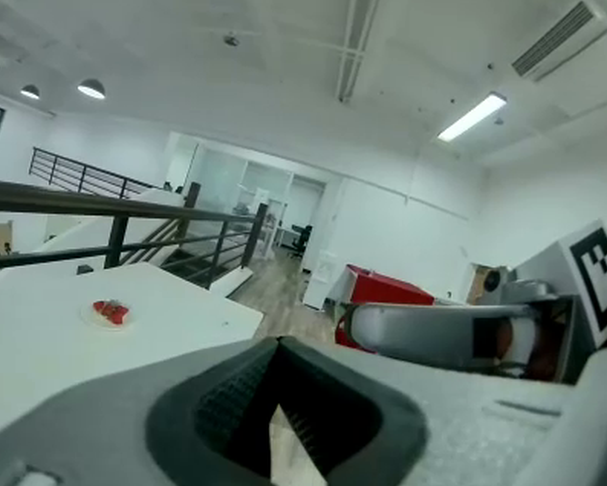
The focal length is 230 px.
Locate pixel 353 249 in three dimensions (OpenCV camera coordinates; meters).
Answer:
(0.811, 0.114, 3.695)

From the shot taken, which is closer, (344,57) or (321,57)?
(344,57)

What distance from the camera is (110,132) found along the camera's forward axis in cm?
384.8

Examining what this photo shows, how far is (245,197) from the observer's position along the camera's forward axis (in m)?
5.348

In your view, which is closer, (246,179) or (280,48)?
(280,48)

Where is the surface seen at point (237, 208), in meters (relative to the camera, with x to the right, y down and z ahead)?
(-1.590, -0.833, 5.383)

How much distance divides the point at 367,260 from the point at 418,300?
103.7 cm

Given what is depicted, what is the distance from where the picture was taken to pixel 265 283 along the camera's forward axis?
3749 mm

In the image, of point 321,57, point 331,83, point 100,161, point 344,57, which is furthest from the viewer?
point 100,161

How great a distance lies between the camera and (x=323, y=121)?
11.506 ft

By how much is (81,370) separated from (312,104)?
4.136 meters

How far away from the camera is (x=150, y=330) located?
0.507m

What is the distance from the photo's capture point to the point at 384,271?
371.5cm

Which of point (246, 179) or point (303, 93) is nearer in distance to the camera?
point (303, 93)

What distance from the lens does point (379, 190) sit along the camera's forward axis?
362.7cm

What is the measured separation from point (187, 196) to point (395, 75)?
3.844 metres

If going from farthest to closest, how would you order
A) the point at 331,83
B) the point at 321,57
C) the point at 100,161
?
the point at 100,161
the point at 331,83
the point at 321,57

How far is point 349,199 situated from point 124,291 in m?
3.413

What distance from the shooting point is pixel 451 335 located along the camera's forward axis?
100mm

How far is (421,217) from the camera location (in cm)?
366.1

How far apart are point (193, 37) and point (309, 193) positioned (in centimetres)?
418.6

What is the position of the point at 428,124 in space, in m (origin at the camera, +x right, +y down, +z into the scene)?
(2.145, -1.944, 3.389)

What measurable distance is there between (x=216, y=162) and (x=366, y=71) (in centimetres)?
400.0
